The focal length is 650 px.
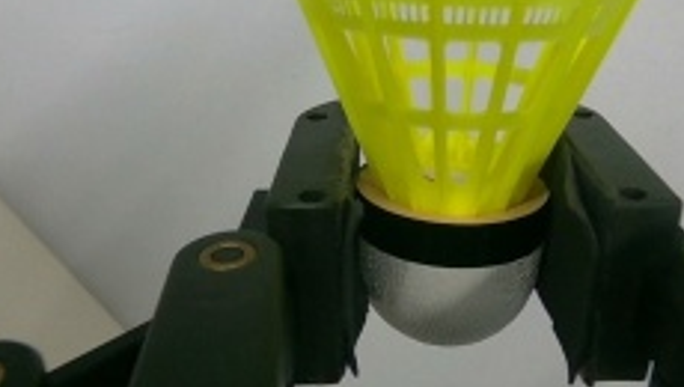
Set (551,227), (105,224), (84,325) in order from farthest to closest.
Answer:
(105,224) > (84,325) > (551,227)

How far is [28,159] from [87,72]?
0.117 feet

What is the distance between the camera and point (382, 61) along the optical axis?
0.074 metres

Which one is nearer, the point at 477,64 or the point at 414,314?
the point at 477,64

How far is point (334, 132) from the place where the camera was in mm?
105

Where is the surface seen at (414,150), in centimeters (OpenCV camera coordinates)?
(0.9, -0.6, 8.2)

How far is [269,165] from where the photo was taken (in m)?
0.226

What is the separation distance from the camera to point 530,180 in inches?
3.48

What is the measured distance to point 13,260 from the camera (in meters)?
0.200

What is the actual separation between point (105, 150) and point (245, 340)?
18.2cm

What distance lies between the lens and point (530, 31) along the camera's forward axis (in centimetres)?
6.8

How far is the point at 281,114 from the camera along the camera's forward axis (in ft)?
0.748

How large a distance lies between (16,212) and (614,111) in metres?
0.210

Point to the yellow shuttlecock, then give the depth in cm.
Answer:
(468, 13), 6.7 cm

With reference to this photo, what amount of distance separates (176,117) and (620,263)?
7.12 inches

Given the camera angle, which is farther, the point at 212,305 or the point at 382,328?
the point at 382,328

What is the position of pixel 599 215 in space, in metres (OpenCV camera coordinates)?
(0.033, 0.003, 0.080)

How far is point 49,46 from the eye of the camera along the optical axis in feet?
0.769
